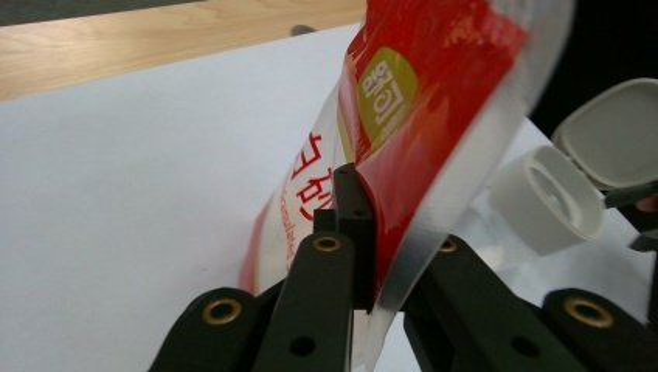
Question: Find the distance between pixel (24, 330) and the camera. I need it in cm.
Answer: Approx. 16.4 cm.

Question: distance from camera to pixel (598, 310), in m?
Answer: Approx. 0.058 m.

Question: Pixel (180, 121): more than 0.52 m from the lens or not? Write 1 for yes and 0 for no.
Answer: 0

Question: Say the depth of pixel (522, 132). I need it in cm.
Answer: Approx. 49.0 cm.

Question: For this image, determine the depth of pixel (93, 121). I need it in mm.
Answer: Approx. 227 mm.

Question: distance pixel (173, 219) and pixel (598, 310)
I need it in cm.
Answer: Approx. 22.0 cm.

